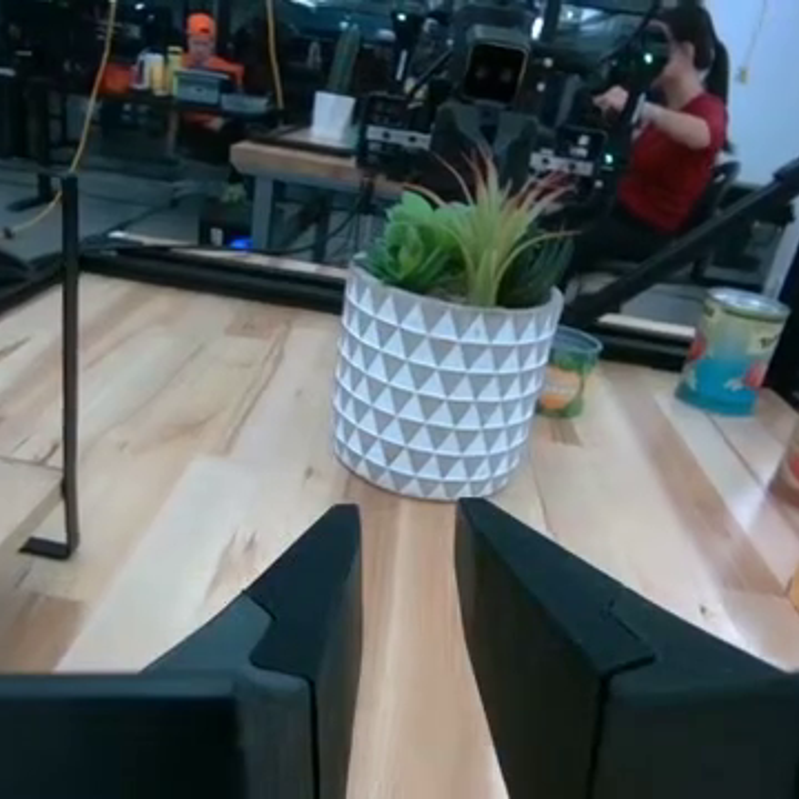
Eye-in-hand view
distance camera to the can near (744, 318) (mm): 608
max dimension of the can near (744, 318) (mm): 107
